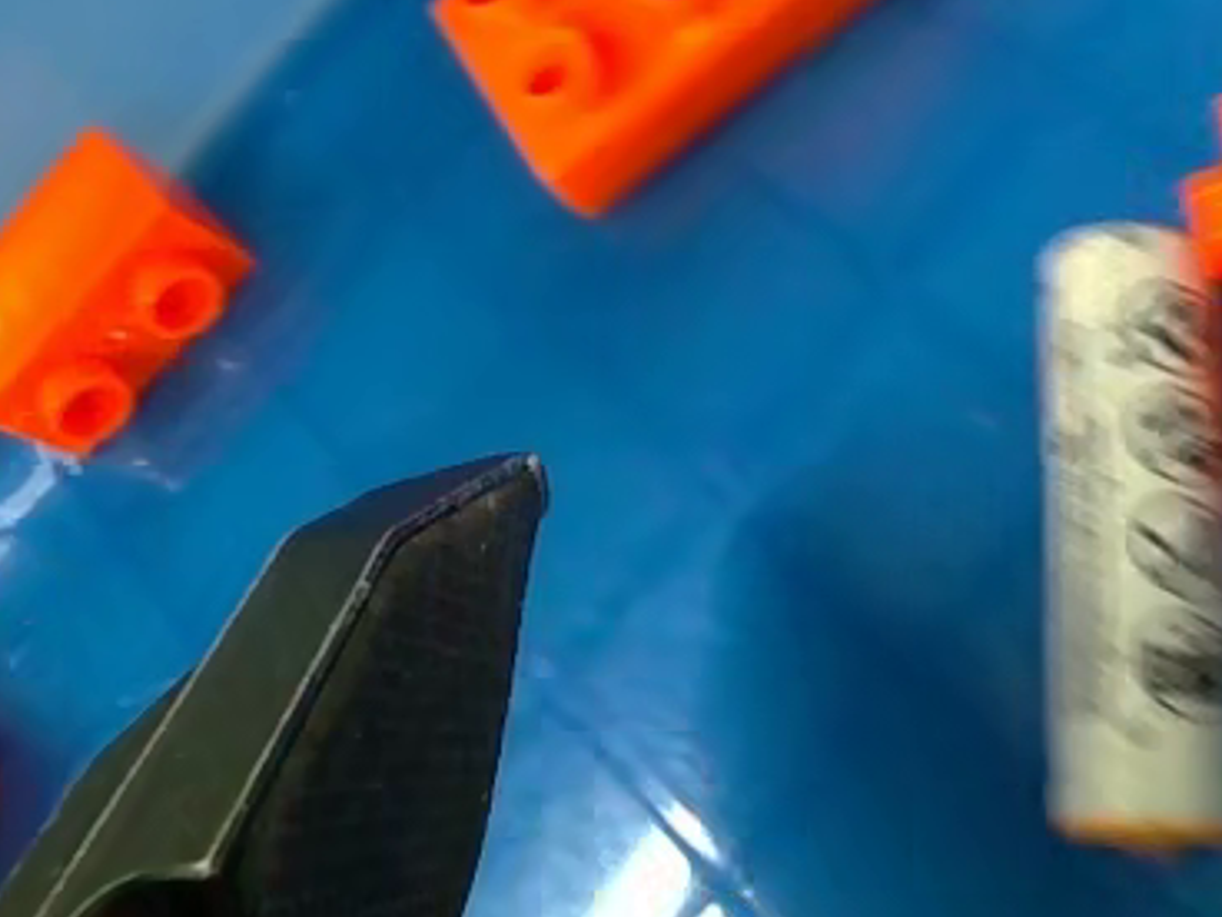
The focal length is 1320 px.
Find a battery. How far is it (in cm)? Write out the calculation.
Position in the image: (1143, 686)
Opposite edges: (1131, 223), (1147, 848)
Span in pixels = sqrt((1147 - 1131)^2 + (848 - 223)^2) = 625 px
Real span: about 5.0 cm
Distance from the camera = focal length * real span / span in pixels = 1320 * 5.0 / 625 = 10.6 cm
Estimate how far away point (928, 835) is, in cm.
10.9
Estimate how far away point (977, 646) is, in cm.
11.3
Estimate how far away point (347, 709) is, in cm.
6.7
